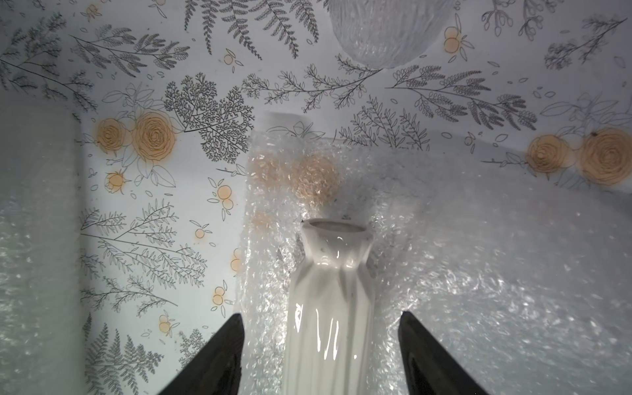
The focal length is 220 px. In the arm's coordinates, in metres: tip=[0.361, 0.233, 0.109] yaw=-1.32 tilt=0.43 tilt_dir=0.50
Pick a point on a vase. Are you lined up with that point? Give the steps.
Vase: at (329, 266)
Going straight down, the gripper lands at: (327, 284)
Offset right in the image ≈ 0.001 m
Offset up in the image ≈ 0.010 m
Image right, in the arm's axes = (cos(yaw), sin(yaw)) = (cos(-1.32), sin(-1.32)) = (0.248, -0.969)
Image up, in the arm's axes = (-sin(yaw), cos(yaw)) = (0.969, 0.248)
Move = offset right · image right + offset up · image up = 0.001 · (0.248, -0.969) + 0.010 · (0.969, 0.248) = (0.010, 0.002) m
Target = tip + move = (0.361, 0.233) + (0.010, 0.002) = (0.371, 0.235) m
Distance to move = √(0.010² + 0.002²) = 0.010 m
Lined up (within 0.02 m)? 0.010 < 0.02, so yes
